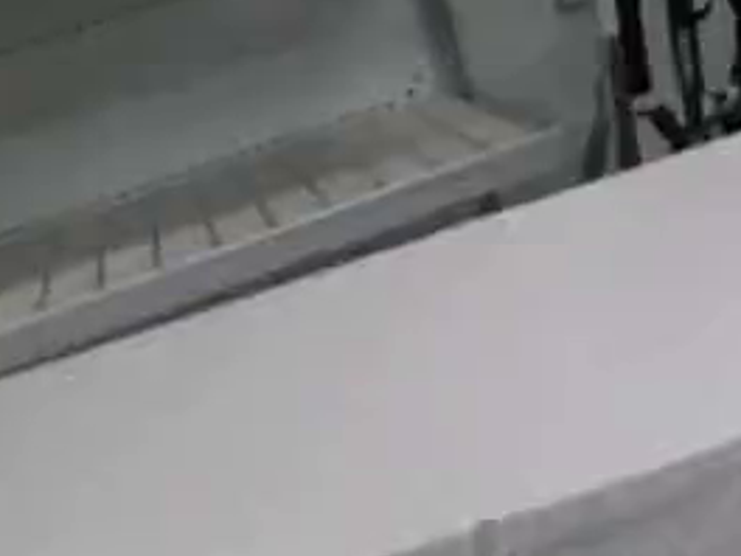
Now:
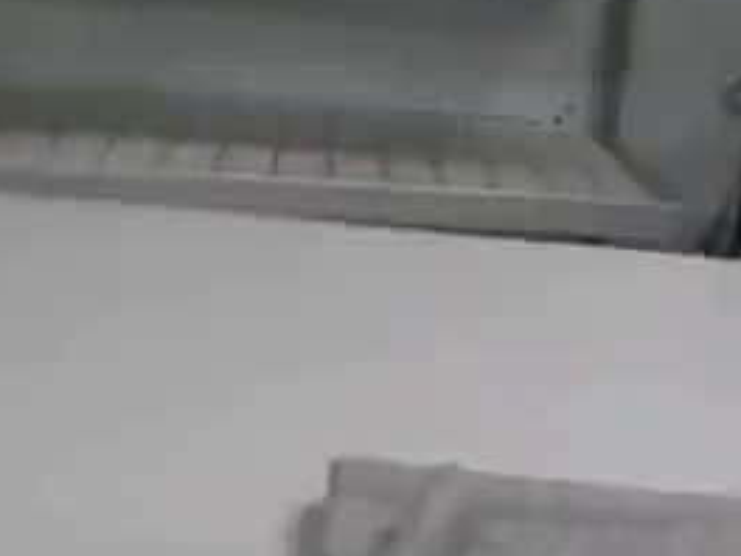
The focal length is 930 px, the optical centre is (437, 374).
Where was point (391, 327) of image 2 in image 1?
[342, 387]
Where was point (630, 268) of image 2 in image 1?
[545, 219]
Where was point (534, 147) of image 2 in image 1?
[397, 128]
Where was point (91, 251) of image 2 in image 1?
[8, 437]
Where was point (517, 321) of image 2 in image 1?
[462, 325]
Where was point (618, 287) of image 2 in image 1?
[544, 245]
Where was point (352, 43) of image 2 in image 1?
[179, 102]
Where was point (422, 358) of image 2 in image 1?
[386, 408]
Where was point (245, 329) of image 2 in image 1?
[198, 456]
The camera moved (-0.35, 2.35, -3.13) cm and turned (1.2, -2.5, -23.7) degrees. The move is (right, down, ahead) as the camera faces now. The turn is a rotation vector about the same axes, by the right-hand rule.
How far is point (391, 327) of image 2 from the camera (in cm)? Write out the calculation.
Match in image 1: (342, 387)
Lens distortion: small
Corrected for the turn = (342, 387) rotated by (-1.2, 2.5, 23.7) degrees = (381, 375)
Shift in y = 375 − 327 = 48 px
Pixels from centre = 375 − 374 = 1 px
Depth = (focal length × move down − pixels from centre × move ahead) ÷ shift = (930 × 2.35 − 1 × (-3.13)) ÷ 48 = (2185.5 − (-3.13)) ÷ 48 = 2188.63 ÷ 48 = 45.6 cm
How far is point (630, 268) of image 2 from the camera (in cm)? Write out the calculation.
Match in image 1: (545, 219)
Lens distortion: small
Corrected for the turn = (545, 219) rotated by (-1.2, 2.5, 23.7) degrees = (635, 302)
Shift in y = 302 − 268 = 34 px
Pixels from centre = 302 − 374 = -72 px
Depth = (focal length × move down − pixels from centre × move ahead) ÷ shift = (930 × 2.35 − (-72) × (-3.13)) ÷ 34 = (2185.5 − 225.36) ÷ 34 = 1960.14 ÷ 34 = 57.7 cm
